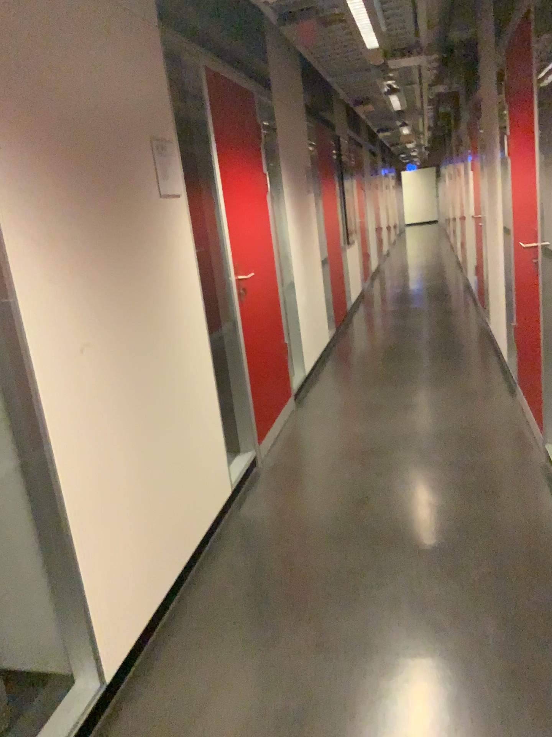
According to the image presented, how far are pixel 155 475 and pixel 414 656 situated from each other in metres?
1.05

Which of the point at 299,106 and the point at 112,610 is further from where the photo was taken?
the point at 299,106

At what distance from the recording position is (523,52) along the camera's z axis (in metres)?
2.80

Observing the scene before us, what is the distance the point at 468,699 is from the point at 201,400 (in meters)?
1.52

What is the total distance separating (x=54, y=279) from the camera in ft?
5.62

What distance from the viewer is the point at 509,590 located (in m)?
2.14

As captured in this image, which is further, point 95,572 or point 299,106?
point 299,106

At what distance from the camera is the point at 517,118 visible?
3.06 meters

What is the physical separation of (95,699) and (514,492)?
195 centimetres

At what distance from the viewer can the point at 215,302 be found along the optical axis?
3.14 metres

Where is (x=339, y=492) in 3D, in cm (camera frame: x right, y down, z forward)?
(32, 65, 304)

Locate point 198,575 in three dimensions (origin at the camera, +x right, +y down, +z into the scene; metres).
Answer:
(-0.31, 0.87, 2.48)

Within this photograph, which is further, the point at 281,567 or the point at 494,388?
the point at 494,388

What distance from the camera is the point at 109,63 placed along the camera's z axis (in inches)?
81.5

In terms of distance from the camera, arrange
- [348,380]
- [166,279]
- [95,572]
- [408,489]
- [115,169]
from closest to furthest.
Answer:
[95,572] < [115,169] < [166,279] < [408,489] < [348,380]

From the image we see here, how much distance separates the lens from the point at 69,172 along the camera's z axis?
1.81m

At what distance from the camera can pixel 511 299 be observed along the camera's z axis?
3.87m

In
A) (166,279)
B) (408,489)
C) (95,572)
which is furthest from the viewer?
(408,489)

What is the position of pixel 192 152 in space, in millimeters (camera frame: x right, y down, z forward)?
(-402, -1017, 3012)

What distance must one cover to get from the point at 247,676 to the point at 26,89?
1.81 m

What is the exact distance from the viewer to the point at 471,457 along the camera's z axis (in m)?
3.22

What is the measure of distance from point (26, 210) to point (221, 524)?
68.9 inches

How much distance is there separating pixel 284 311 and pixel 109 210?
96.3 inches
